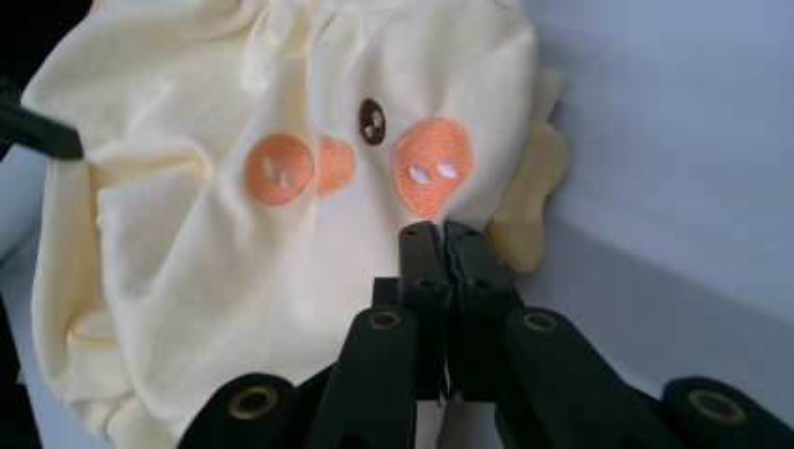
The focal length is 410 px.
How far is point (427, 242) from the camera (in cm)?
9.5
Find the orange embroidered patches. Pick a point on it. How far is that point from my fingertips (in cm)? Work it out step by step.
Where the fingertips would meet: at (428, 248), depth ≈ 11.2 cm
Orange embroidered patches: at (431, 167), depth ≈ 12.1 cm
Ahead = object depth − fingertip depth = 12.1 − 11.2 = 0.9 cm
Right of the fingertips ≈ 0.2 cm
Down from the fingertips ≈ -2.3 cm
Distance = √(ahead² + right² + down²) = √(0.9² + 0.2² + (-2.3)²) = 2.5 cm
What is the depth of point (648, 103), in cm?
13.4
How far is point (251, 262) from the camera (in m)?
0.171
